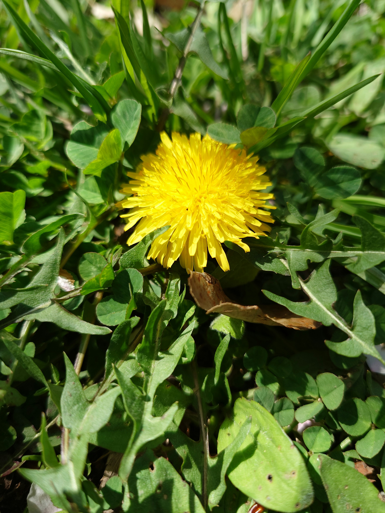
The direct distance between the plant stem at pixel (86, 335) and the green grass blade at pixel (337, 98) works out to 93 mm.
Seen from the camera, the spot at (23, 339) lies at a depth of 110 mm.
The camera sees the yellow dandelion flower at a depth of 110 mm.
The green grass blade at pixel (337, 98) appears at a camera distance of 107 mm.
The distance from the camera to the broad green leaf at pixel (152, 381) is 97 mm.
